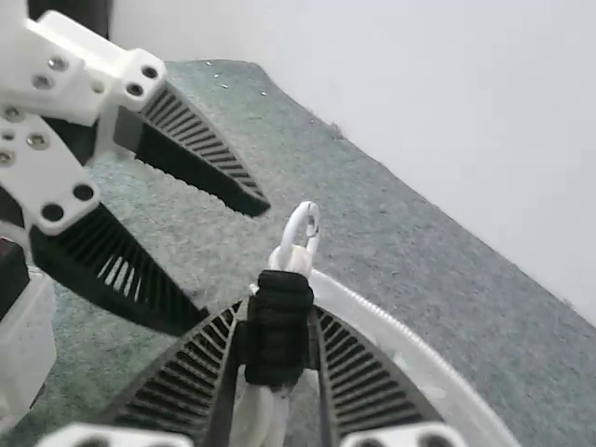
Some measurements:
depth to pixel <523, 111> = 0.52 meters
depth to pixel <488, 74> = 0.53 meters
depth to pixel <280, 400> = 0.12 meters
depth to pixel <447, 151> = 0.60 meters
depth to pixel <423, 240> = 0.56 meters
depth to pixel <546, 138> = 0.51 meters
